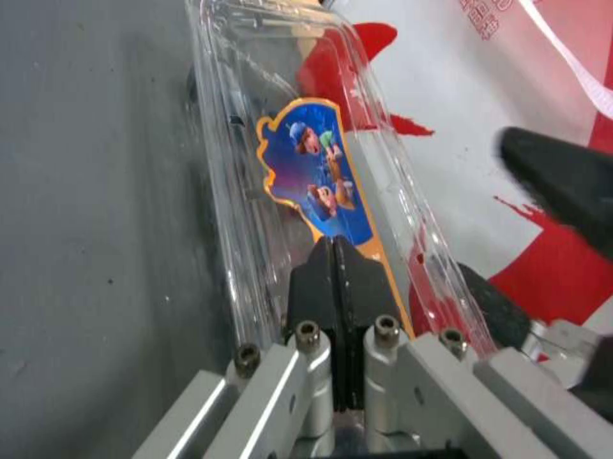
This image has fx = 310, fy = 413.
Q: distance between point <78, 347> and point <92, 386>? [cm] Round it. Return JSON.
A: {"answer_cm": 1}
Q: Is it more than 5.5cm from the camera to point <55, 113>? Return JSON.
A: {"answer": true}
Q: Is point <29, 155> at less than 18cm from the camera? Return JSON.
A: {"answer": true}
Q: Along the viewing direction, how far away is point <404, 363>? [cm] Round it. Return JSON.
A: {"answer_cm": 9}
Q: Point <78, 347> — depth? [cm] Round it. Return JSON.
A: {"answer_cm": 8}
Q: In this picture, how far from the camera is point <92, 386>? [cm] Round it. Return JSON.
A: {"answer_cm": 8}
